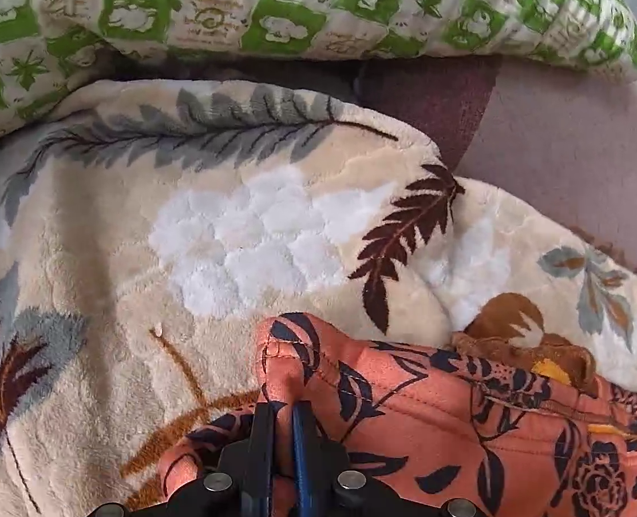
1. How far does the camera sit from point 259,449?
approx. 8.3 centimeters
2. How far does the camera sit from point 311,460?
approx. 8.1 centimeters
3. How far does the camera sit from point 248,459?
approx. 7.9 centimeters
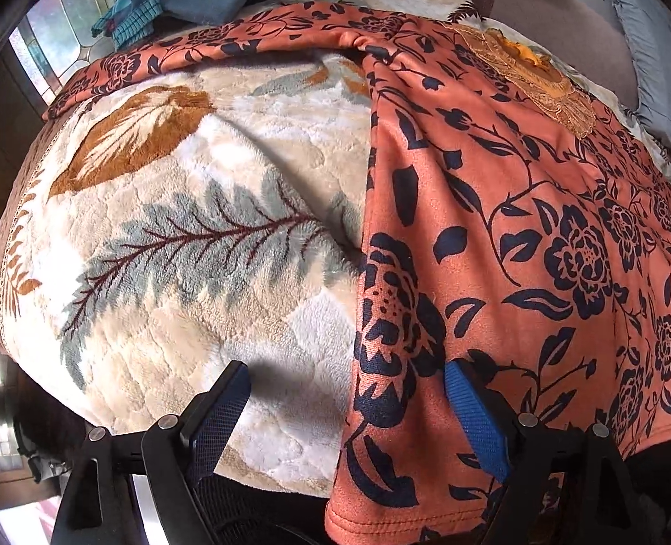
4. How far does the camera sit from point 483,341?
approx. 11.5 centimeters
5. How far does the camera sit from point 258,202?
approx. 15.4 centimeters
6. How far does the camera sit from point 340,211?
approx. 15.8 centimeters
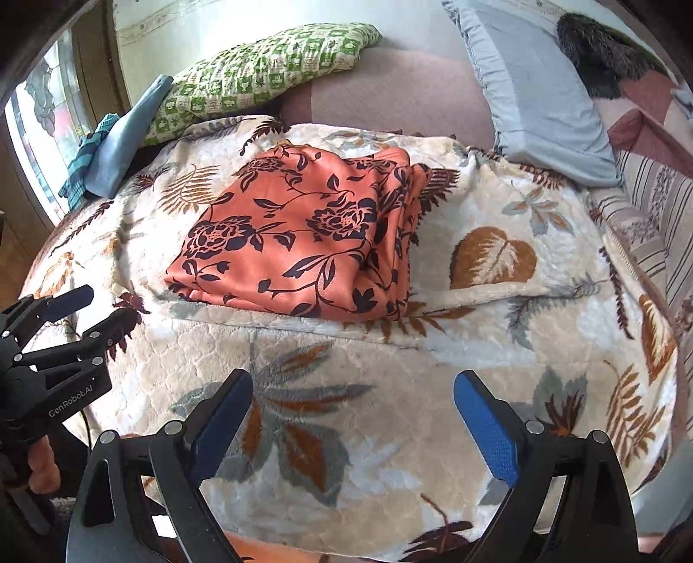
7. How far does the camera sit from point 396,439?
approx. 18.2 centimeters
8. How far does the camera sit from point 362,254?
approx. 19.8 centimeters
9. How far does the camera sit from point 453,204?
approx. 35.8 centimeters
